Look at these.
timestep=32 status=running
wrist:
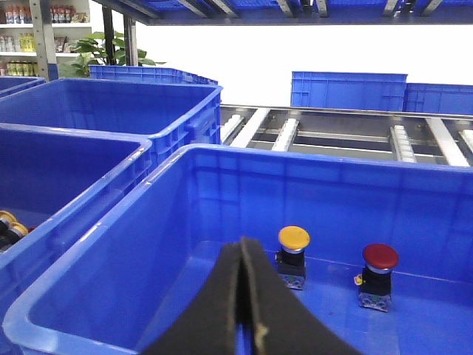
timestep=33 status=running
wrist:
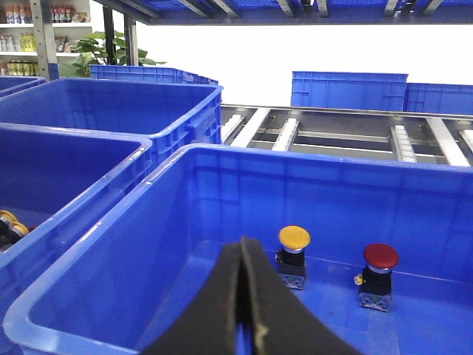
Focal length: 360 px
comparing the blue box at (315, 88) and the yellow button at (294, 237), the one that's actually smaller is the yellow button.
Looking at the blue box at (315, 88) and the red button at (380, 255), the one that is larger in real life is the blue box.
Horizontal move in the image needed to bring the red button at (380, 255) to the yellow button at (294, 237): left.
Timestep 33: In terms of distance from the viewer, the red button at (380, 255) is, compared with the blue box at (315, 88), closer.
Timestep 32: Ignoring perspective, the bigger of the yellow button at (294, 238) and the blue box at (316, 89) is the blue box.
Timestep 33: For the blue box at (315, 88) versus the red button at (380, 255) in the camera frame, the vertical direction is up.
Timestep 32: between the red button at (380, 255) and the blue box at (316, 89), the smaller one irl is the red button.
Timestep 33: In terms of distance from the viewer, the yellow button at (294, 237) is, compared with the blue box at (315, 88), closer.
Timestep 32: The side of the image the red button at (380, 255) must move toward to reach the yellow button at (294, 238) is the left.
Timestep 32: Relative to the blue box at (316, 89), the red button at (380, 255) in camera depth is closer.
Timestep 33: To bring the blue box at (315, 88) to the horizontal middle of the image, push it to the left.
